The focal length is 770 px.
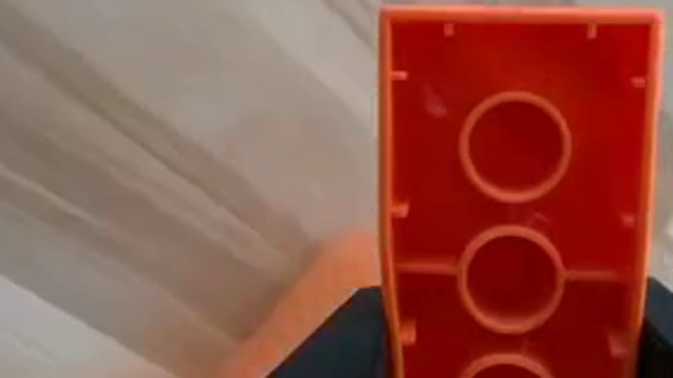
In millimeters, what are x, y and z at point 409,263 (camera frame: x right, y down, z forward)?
(9, 9, 88)

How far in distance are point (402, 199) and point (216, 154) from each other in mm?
127

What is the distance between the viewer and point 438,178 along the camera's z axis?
86 mm

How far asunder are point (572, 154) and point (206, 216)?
14.2 centimetres

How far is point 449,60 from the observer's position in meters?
0.084

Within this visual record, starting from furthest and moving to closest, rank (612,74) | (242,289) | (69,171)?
(242,289), (69,171), (612,74)

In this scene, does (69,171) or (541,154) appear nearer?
(541,154)

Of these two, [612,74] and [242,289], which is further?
[242,289]

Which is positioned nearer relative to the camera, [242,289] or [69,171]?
[69,171]

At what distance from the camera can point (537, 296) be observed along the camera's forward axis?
8.5 centimetres

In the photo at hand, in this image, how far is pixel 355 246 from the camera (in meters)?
0.227

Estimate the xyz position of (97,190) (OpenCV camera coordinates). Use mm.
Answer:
(-59, 0, 199)

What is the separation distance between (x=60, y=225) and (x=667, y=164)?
8.03 inches

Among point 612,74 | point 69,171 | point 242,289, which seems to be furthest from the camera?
point 242,289

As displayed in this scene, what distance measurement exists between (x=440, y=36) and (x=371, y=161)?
0.466 ft

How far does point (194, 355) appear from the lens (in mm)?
215

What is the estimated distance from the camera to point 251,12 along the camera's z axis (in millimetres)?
206

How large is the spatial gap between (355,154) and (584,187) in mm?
143

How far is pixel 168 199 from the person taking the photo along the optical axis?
0.674ft

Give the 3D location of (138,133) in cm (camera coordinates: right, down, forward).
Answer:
(-4.9, -1.4, 20.0)

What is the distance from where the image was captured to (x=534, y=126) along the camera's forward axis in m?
0.083

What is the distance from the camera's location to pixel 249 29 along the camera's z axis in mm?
206

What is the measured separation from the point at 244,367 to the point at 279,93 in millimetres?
78
